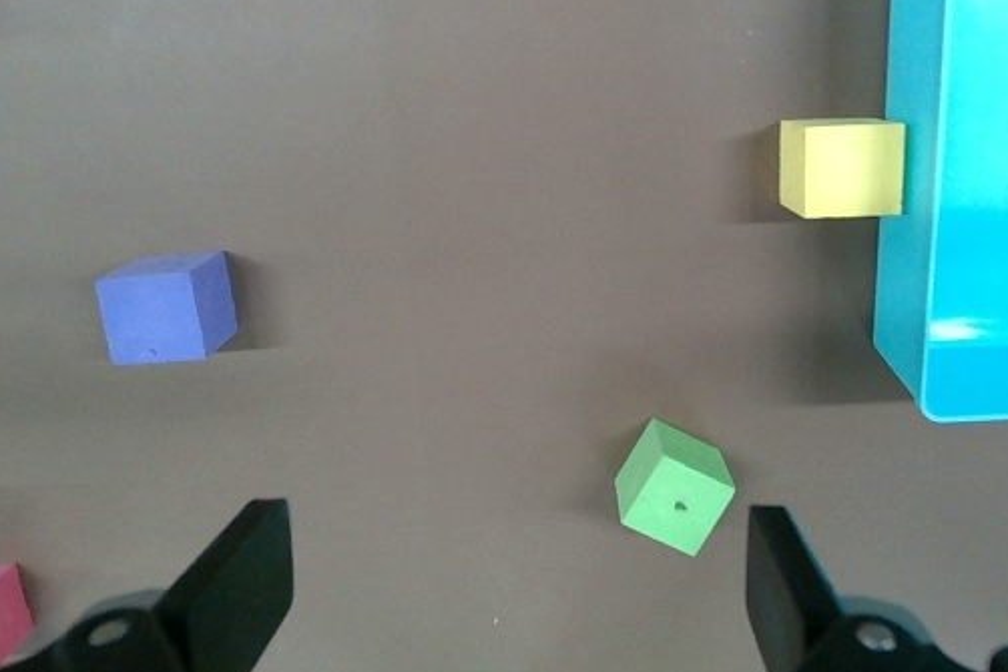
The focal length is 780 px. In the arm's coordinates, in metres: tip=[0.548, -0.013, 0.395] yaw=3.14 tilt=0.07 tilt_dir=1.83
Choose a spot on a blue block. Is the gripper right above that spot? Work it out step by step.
Blue block: at (167, 311)
Going straight down, the gripper lands at: (545, 219)
Error right in the image ≈ -0.245 m
Error up in the image ≈ -0.046 m
Image right, in the arm's axes = (cos(yaw), sin(yaw)) = (cos(3.14), sin(3.14)) = (-1.000, 0.002)
Image up, in the arm's axes = (-sin(yaw), cos(yaw)) = (-0.002, -1.000)
Move = error right * image right + error up * image up = -0.245 * (-1.000, 0.002) + (-0.046) * (-0.002, -1.000) = (0.245, 0.046) m
Goal = tip + move = (0.548, -0.013) + (0.245, 0.046) = (0.793, 0.033) m
Distance to move = sqrt(0.245^2 + 0.046^2) = 0.249 m
Lined up (within 0.02 m)? 0.249 >= 0.02, so no
